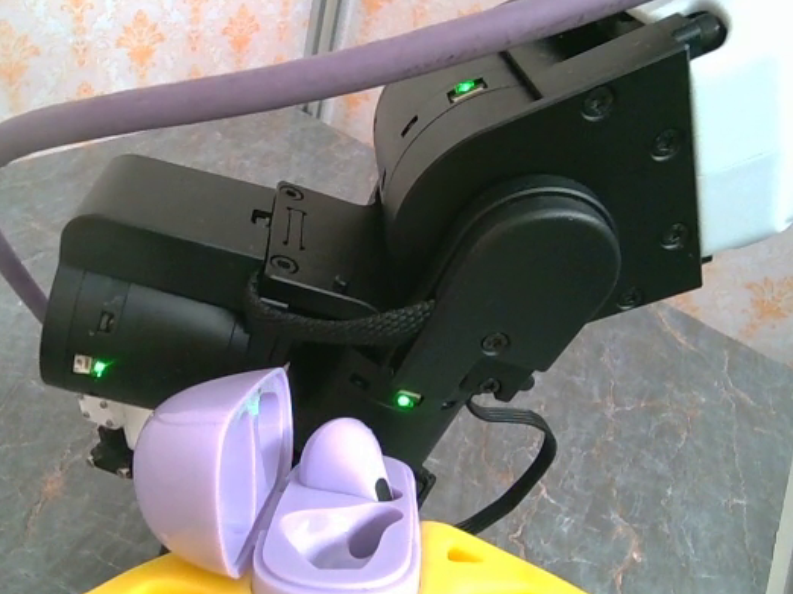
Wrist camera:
Which way should the wrist shift in the image, left or right, to go from hovering above the lid to hovering above the seated lilac earbud @ 342,459?
right
If someone looked at this image through the back of the sheet, on which side of the seated lilac earbud @ 342,459 would they see the lid, right or left?
right
